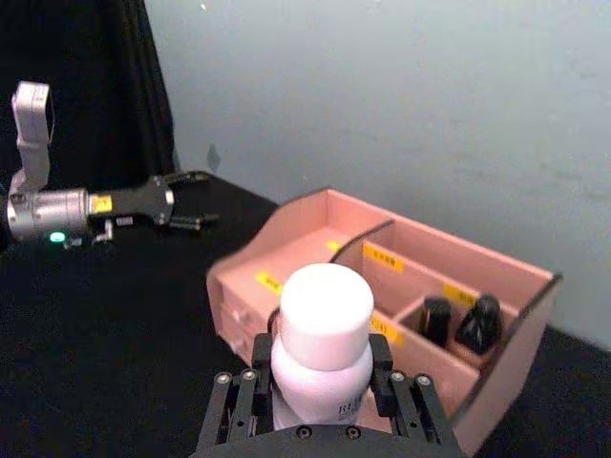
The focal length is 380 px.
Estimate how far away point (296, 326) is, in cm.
12.1
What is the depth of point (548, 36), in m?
0.363
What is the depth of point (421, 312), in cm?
32.8
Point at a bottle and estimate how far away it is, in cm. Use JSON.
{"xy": [321, 350], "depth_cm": 12.2}
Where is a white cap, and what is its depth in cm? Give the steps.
Position in the image: (326, 300)
Opposite edges: (325, 370), (328, 263)
Span in pixels = sqrt((328 - 325)^2 + (370 - 263)^2) = 107 px
Actual span: about 3.7 cm
Distance from the camera = focal length * actual span / span in pixels = 380 * 3.7 / 107 = 13.1 cm
